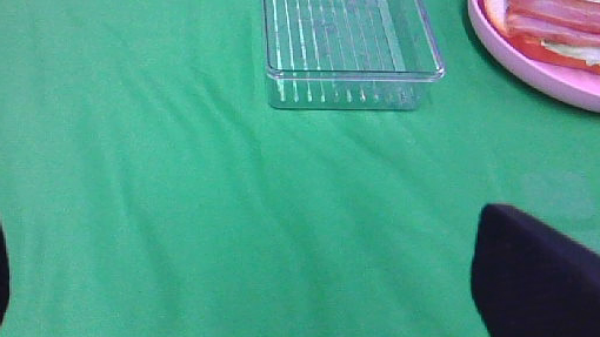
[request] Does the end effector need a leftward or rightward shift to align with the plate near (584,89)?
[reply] Right.
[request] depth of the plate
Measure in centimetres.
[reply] Around 45.5 cm.
